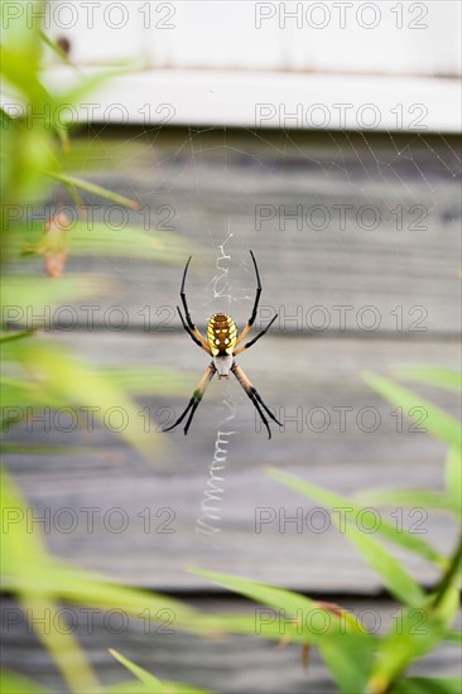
Range to the bamboo leaf at 357,534? Roughly is fine.

40 cm

How far off is the yellow and black spider at 224,353 from whoever took this picture? Roughly is fine.

51 cm

Does the width of the bamboo leaf at 357,534 exceed 2.4 cm? Return a boolean.

false

Can you estimate how long the yellow and black spider at 224,353 is? Roughly is fine.

8 cm

